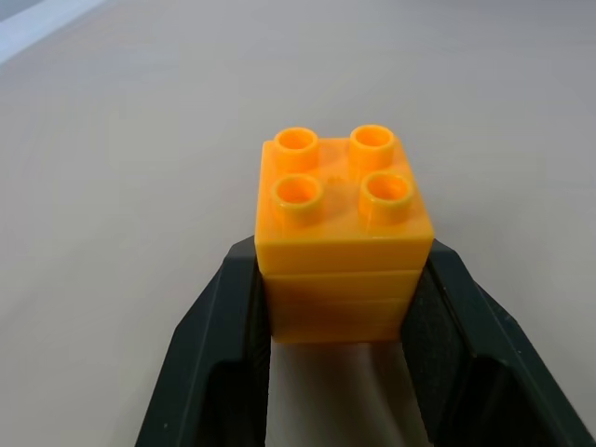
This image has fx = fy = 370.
Question: How much distance separates the camera from the spot at pixel x=358, y=158, in centimeters? Tell me briefly.
Answer: I'd say 7.6 cm.

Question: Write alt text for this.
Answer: Yellow-orange toy brick held between two dark gripper fingers over a grey surface.

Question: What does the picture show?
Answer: A black gripper holds a yellow-orange toy building block above a plain grey surface.

Question: Range to the yellow-orange cube located at x=344, y=242, in centimeters? Tell me briefly.
Answer: 6.5 cm.

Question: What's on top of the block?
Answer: Four round, hollow studs

Question: How far off is the spot at pixel x=263, y=420 from whoever took this picture, in centimeters? Tell me briefly.
Answer: Roughly 6.6 cm from the viewpoint.

